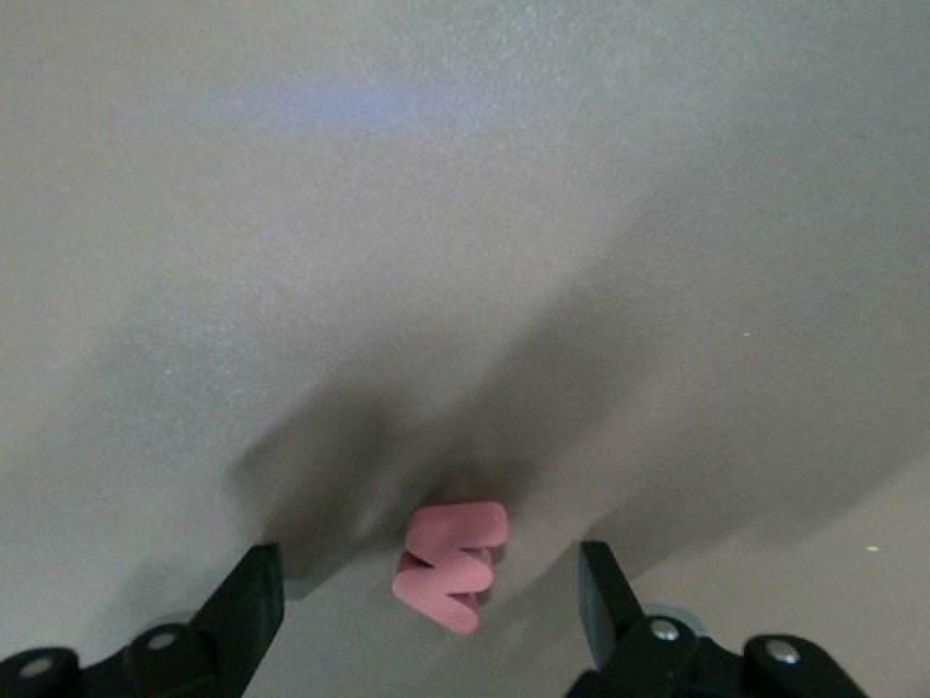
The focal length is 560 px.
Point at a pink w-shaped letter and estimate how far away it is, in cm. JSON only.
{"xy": [443, 570], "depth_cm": 14.0}
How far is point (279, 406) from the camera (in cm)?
13.8
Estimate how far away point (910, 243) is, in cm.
12.7
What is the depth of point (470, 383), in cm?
13.6
